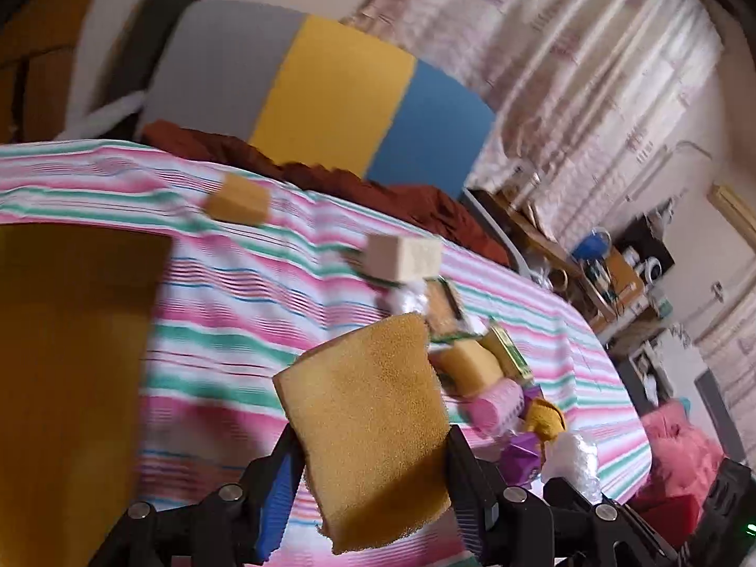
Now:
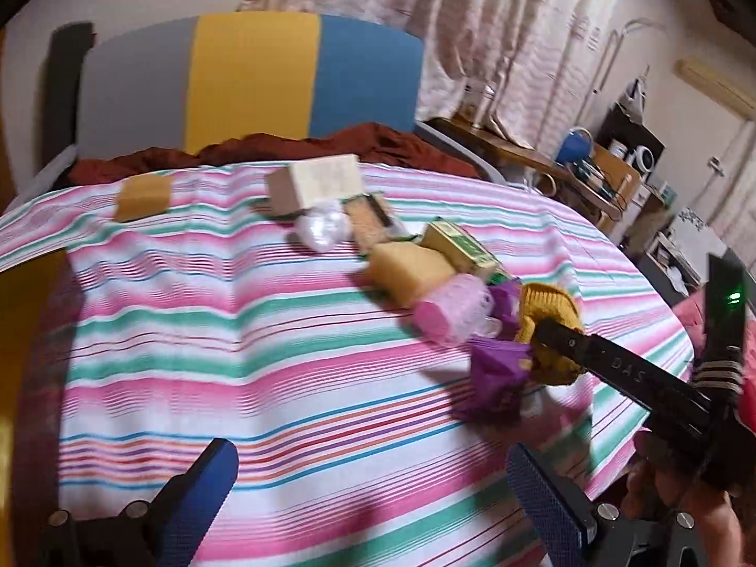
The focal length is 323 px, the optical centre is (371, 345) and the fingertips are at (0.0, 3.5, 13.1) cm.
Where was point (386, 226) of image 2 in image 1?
[457, 318]
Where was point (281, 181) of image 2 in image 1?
[386, 250]
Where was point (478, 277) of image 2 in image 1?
[519, 384]
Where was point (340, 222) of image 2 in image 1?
[425, 305]
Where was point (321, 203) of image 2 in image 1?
[413, 281]
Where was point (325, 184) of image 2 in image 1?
[418, 263]
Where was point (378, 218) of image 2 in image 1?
[451, 308]
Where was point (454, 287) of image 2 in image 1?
[504, 391]
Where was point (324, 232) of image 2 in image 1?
[412, 311]
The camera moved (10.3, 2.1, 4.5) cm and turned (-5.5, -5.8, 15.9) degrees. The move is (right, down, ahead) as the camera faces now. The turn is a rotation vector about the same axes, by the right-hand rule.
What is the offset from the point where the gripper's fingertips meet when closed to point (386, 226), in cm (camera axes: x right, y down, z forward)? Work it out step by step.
In image 1: (457, 318)
Lens distortion: small
With the camera's turn undone = (457, 318) rotated by (5.5, 5.8, -15.9) degrees = (479, 257)
Disparity in x = 479 - 386 = 93 px
Pixels from centre = 479 - 371 = 108 px
Depth = (focal length × move right - pixels from centre × move ahead) / disparity = (323 × 10.3 - 108 × 4.5) / 93 = (3326.9 - 486) / 93 = 2840.9 / 93 = 30.5 cm
Right of the camera ≈ 1.5 cm
Down from the camera ≈ -11.8 cm
Offset = (right, down, depth) - fingertips = (1.5, -11.8, 30.5) - (0.0, 3.5, 13.1) = (1.5, -15.3, 17.4) cm
Would the fingertips close on that exact spot? no
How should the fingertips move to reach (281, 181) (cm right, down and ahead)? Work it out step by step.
In image 1: (386, 250)
Lens distortion: too large to triangulate
Depth ≈ 28.2 cm
Right of the camera ≈ -8.9 cm
Down from the camera ≈ -16.2 cm
Offset = (right, down, depth) - fingertips = (-8.9, -16.2, 28.2) - (0.0, 3.5, 13.1) = (-8.9, -19.7, 15.1) cm
Would the fingertips close on that exact spot? no
